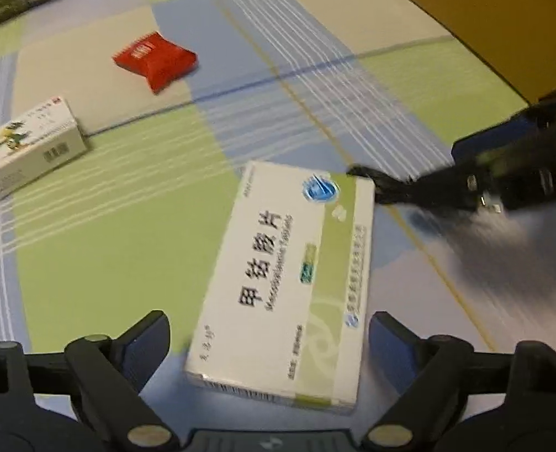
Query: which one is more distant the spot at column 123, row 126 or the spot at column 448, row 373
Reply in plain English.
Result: When the spot at column 123, row 126 and the spot at column 448, row 373 are compared by camera distance, the farther is the spot at column 123, row 126.
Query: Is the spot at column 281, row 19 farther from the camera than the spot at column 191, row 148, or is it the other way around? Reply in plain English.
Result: In terms of distance to the camera, between the spot at column 281, row 19 and the spot at column 191, row 148 the larger belongs to the spot at column 281, row 19.
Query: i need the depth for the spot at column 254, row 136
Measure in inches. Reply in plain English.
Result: The z-distance from the camera to the spot at column 254, row 136 is 10.7in.
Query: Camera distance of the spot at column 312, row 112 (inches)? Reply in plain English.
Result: Measured from the camera, the spot at column 312, row 112 is 11.3in away.
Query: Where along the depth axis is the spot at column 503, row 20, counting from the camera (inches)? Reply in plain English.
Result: Along the camera's viewing axis, the spot at column 503, row 20 is 11.8in out.
